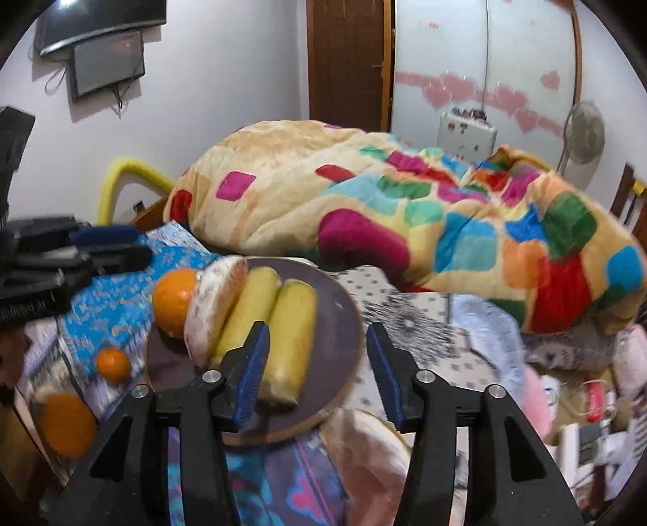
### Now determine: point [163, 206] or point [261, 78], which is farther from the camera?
I'd go with point [261, 78].

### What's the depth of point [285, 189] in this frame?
Point [285, 189] sits about 492mm away.

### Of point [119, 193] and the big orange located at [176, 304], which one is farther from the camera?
point [119, 193]

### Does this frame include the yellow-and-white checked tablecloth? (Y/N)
N

